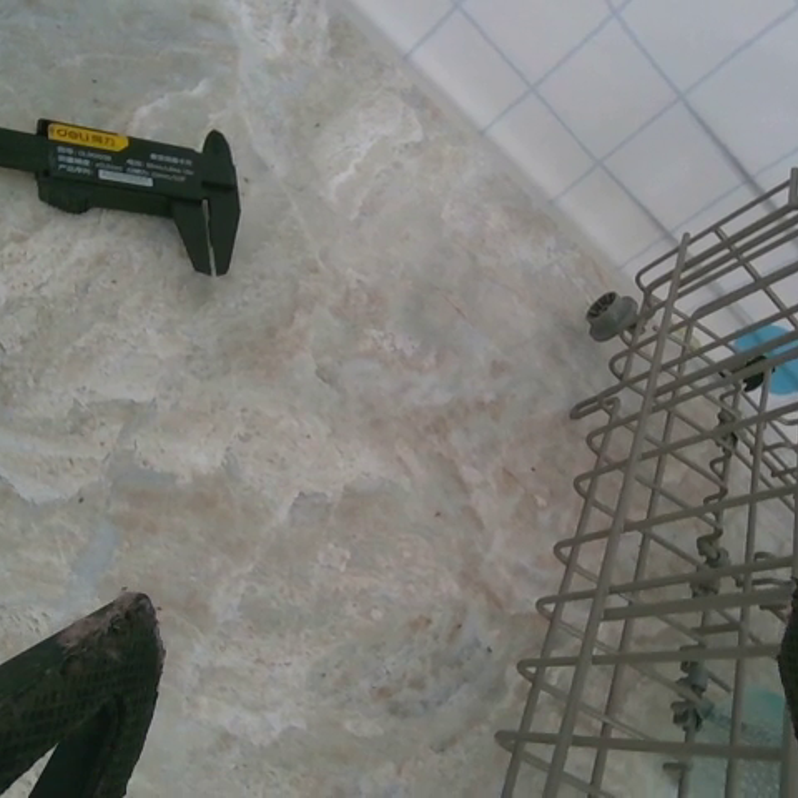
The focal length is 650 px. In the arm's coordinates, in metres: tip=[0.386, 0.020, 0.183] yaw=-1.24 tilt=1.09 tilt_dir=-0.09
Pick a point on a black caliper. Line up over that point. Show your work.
Black caliper: at (118, 167)
Spot straight below the gripper: (152, 684)
Offset right in the picture ≈ -0.057 m
Offset up in the picture ≈ 0.189 m
Picture right, in the arm's axes = (cos(yaw), sin(yaw)) = (cos(-1.24), sin(-1.24)) = (0.325, -0.946)
Picture up, in the arm's axes = (-sin(yaw), cos(yaw)) = (0.946, 0.325)
Move = offset right × picture right + offset up × picture up = -0.057 × (0.325, -0.946) + 0.189 × (0.946, 0.325) = (0.160, 0.115) m
Goal = tip + move = (0.386, 0.020) + (0.160, 0.115) = (0.546, 0.135) m
Length of the move = √(0.160² + 0.115²) = 0.197 m
Lined up before moving (within 0.02 m)? 0.197 ≥ 0.02, so no
